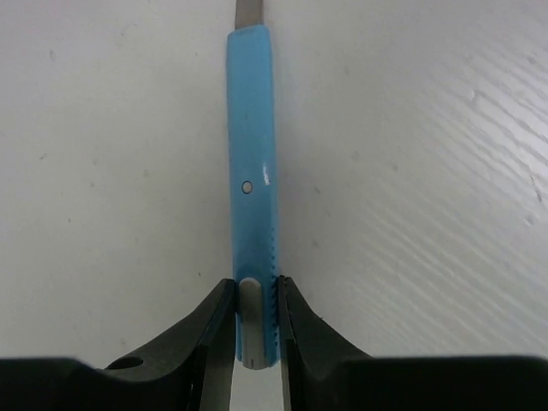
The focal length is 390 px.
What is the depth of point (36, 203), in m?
0.186
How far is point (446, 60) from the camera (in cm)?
12.9
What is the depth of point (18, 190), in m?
0.188
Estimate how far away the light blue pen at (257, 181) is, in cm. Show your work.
Real size ≈ 1.7 cm
Edges: (228, 182), (276, 181)
Apparent size = √((276 − 228)² + (182 − 181)²) = 48 px
Distance = focal length × real size ÷ apparent size = 390 × 1.7 ÷ 48 = 13.8 cm
